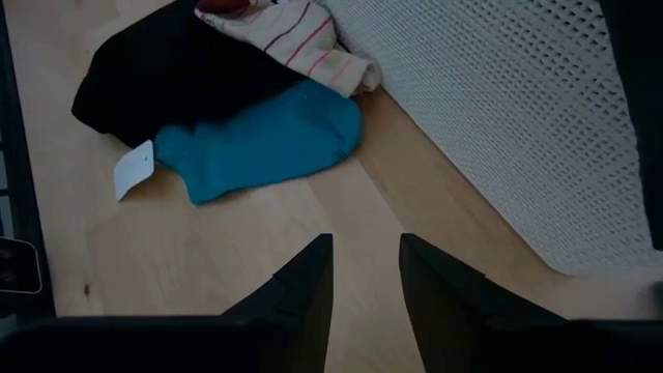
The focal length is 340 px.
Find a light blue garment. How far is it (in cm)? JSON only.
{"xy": [293, 135], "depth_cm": 27.5}
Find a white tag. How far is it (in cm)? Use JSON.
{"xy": [135, 167], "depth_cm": 27.5}
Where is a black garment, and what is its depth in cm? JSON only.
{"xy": [176, 74], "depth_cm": 26.9}
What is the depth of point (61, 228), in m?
0.27
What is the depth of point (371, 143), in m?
0.28
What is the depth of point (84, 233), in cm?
26.8
